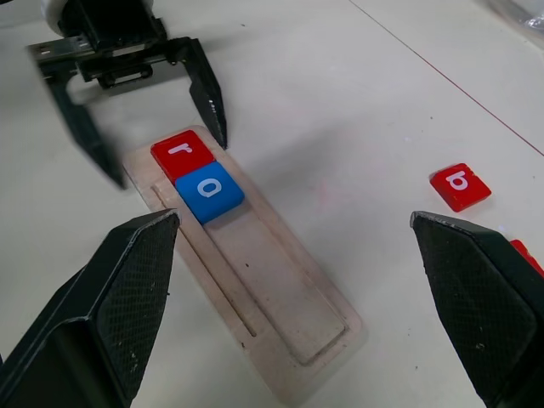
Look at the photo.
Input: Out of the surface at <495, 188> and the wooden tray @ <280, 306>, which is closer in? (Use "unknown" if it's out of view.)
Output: the wooden tray @ <280, 306>
